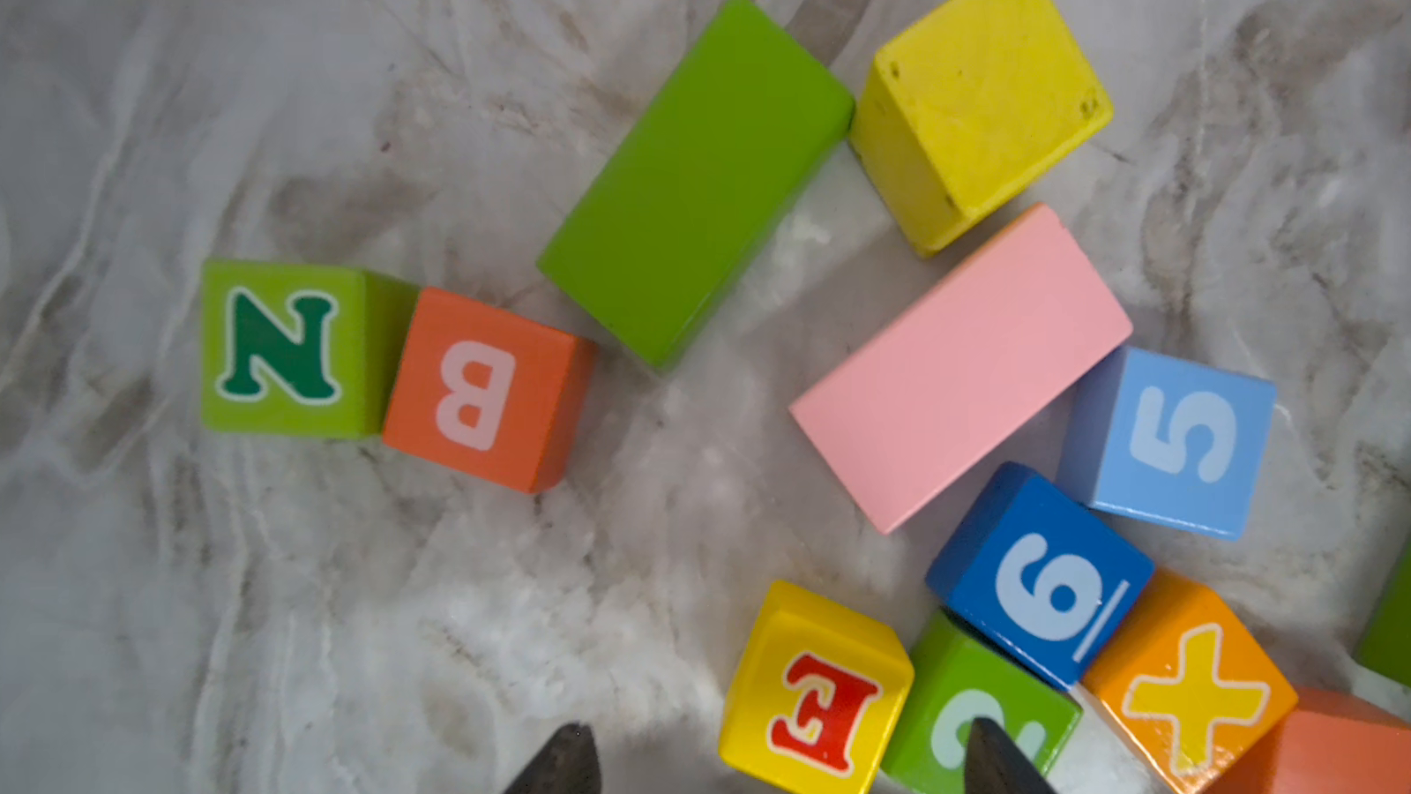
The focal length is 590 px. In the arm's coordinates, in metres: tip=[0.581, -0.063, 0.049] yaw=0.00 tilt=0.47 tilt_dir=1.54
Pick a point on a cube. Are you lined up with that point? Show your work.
Cube: pixel (1171, 422)
Where the gripper would land: (782, 722)
Gap right in the picture ~ 0.070 m
Gap up in the picture ~ 0.049 m
Picture right, in the arm's axes = (cos(yaw), sin(yaw)) = (cos(0.00), sin(0.00)) = (1.000, 0.000)
Picture up, in the arm's axes = (-sin(yaw), cos(yaw)) = (0.000, 1.000)
Move = gap right * picture right + gap up * picture up = 0.070 * (1.000, 0.000) + 0.049 * (0.000, 1.000) = (0.070, 0.049) m
New position = tip + move = (0.581, -0.063) + (0.070, 0.049) = (0.651, -0.014) m
Length of the move = sqrt(0.070**2 + 0.049**2) = 0.085 m
Lined up (within 0.02 m)? 0.085 >= 0.02, so no
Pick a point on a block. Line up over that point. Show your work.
Block: pixel (1018, 322)
Where the gripper would land: (782, 722)
Gap right in the picture ~ 0.042 m
Gap up in the picture ~ 0.066 m
Picture right, in the arm's axes = (cos(yaw), sin(yaw)) = (cos(0.00), sin(0.00)) = (1.000, 0.000)
Picture up, in the arm's axes = (-sin(yaw), cos(yaw)) = (0.000, 1.000)
Move = gap right * picture right + gap up * picture up = 0.042 * (1.000, 0.000) + 0.066 * (0.000, 1.000) = (0.042, 0.066) m
New position = tip + move = (0.581, -0.063) + (0.042, 0.066) = (0.623, 0.003) m
Length of the move = sqrt(0.042**2 + 0.066**2) = 0.078 m
Lined up already (within 0.02 m)? 0.078 >= 0.02, so no
